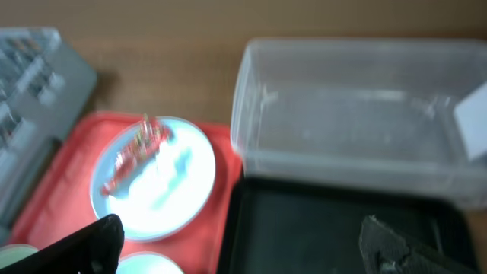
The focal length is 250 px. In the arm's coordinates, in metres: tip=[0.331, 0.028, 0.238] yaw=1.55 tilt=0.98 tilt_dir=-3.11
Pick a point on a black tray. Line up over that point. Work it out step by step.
Black tray: at (293, 227)
Going straight down, the gripper lands at: (255, 267)
Error right in the image ≈ 0.050 m
Error up in the image ≈ 0.048 m
Image right, in the arm's axes = (cos(yaw), sin(yaw)) = (cos(1.55), sin(1.55)) = (0.021, 1.000)
Image up, in the arm's axes = (-sin(yaw), cos(yaw)) = (-1.000, 0.021)
Move = error right × image right + error up × image up = 0.050 × (0.021, 1.000) + 0.048 × (-1.000, 0.021) = (-0.047, 0.051) m
Target = tip + move = (0.331, 0.028) + (-0.047, 0.051) = (0.284, 0.079) m
Length of the move = √((-0.047)² + 0.051²) = 0.069 m
Lined up to begin with (within 0.02 m)? 0.069 ≥ 0.02, so no
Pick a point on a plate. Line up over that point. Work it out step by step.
Plate: at (157, 200)
Going straight down, the gripper lands at: (255, 267)
Error right in the image ≈ -0.139 m
Error up in the image ≈ 0.085 m
Image right, in the arm's axes = (cos(yaw), sin(yaw)) = (cos(1.55), sin(1.55)) = (0.021, 1.000)
Image up, in the arm's axes = (-sin(yaw), cos(yaw)) = (-1.000, 0.021)
Move = error right × image right + error up × image up = -0.139 × (0.021, 1.000) + 0.085 × (-1.000, 0.021) = (-0.088, -0.137) m
Target = tip + move = (0.331, 0.028) + (-0.088, -0.137) = (0.243, -0.109) m
Length of the move = √((-0.088)² + (-0.137)²) = 0.163 m
Lined up to begin with (within 0.02 m)? 0.163 ≥ 0.02, so no
